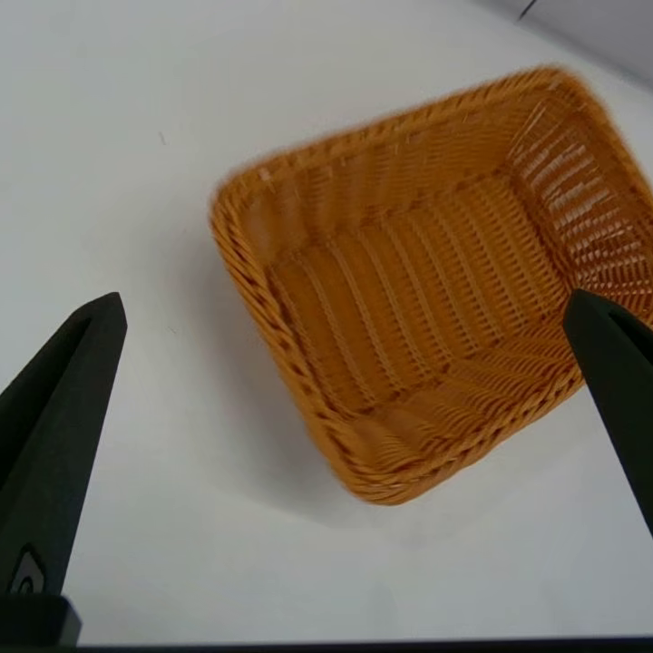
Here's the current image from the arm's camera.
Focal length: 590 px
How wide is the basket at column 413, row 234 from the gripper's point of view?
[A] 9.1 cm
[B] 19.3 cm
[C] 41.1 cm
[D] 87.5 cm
B
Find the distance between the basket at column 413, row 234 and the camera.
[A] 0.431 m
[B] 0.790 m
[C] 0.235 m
A
